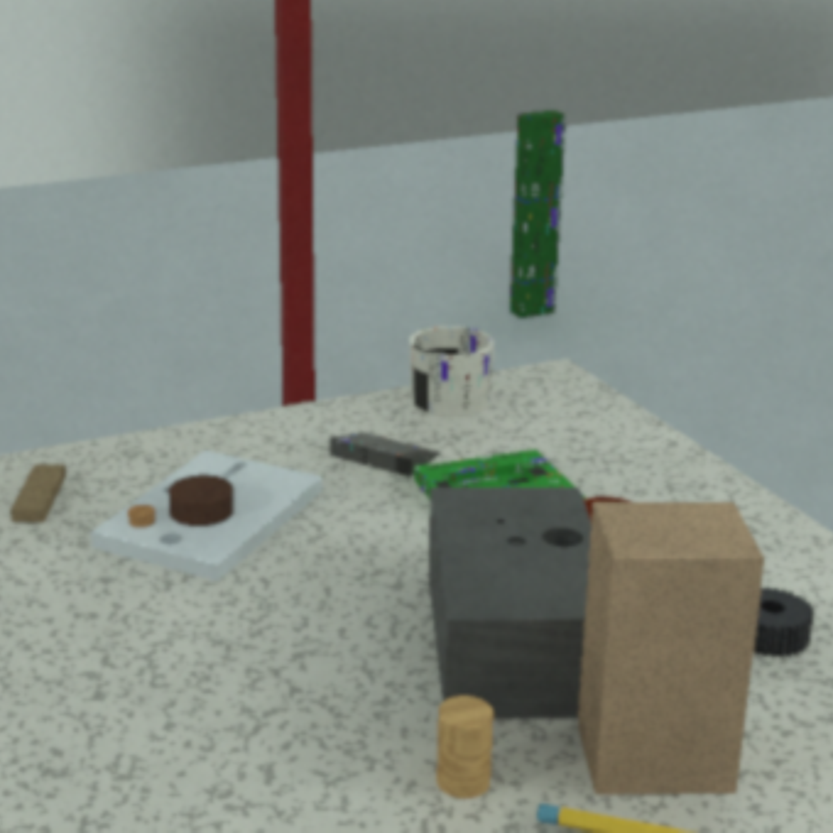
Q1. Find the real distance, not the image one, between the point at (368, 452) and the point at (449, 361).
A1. 10.8 centimeters

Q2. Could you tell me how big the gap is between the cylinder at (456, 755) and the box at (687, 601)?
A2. 4.9 centimeters

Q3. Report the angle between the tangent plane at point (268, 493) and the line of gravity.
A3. 90°

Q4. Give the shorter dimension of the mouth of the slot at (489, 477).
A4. 2.8 centimeters

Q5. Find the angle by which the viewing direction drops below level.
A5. 24°

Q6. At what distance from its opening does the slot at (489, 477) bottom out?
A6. 0.7 centimeters

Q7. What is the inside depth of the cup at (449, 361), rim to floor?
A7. 4.5 centimeters

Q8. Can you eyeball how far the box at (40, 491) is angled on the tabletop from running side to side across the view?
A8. 90°

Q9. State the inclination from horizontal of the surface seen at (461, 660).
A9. 90°

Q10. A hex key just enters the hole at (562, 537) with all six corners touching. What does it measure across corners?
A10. 2.3 centimeters

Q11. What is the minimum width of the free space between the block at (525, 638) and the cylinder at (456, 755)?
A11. 3.9 centimeters

